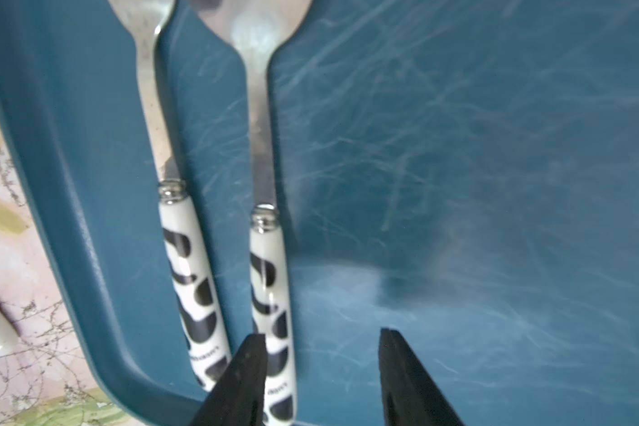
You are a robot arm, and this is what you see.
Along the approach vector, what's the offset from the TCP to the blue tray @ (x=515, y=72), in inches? About 0.8 inches.
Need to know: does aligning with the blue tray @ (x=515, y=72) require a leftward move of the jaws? no
